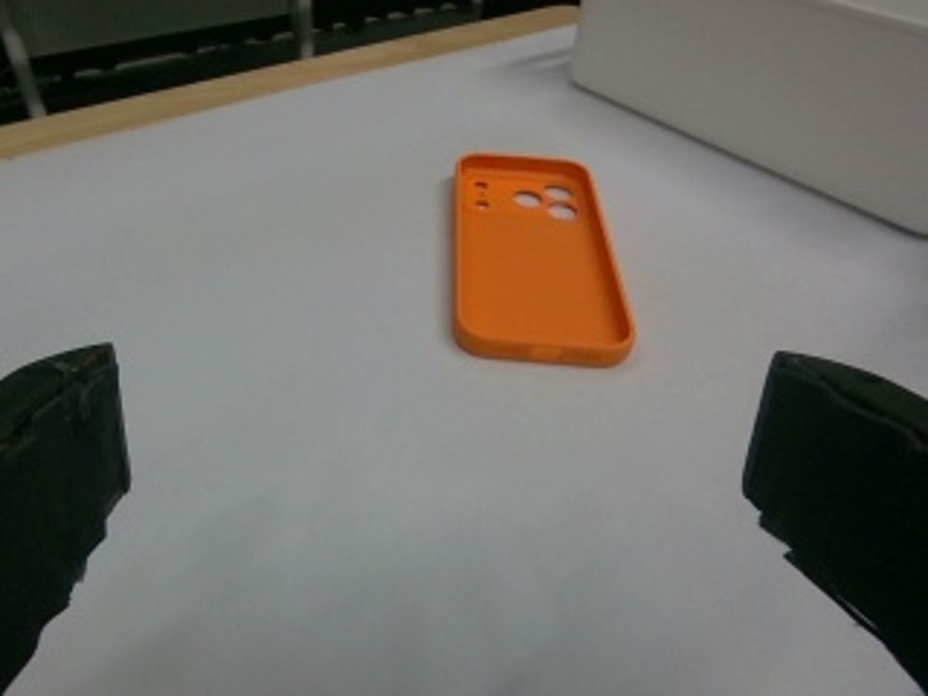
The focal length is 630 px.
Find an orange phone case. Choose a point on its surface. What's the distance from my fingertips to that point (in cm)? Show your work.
Where the fingertips would meet: pixel (430, 390), depth: about 11.4 cm
Orange phone case: pixel (540, 305), depth: about 28.3 cm
Forward = object depth - fingertip depth = 28.3 - 11.4 = 16.9 cm
Right of the fingertips: about 6.4 cm
Down from the fingertips: about -2.7 cm
Straight-line distance = sqrt(forward^2 + right^2 + down^2) = sqrt(16.9^2 + 6.4^2 + (-2.7)^2) = 18.3 cm
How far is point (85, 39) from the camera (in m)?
1.533
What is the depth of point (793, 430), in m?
0.068
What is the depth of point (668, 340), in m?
0.271
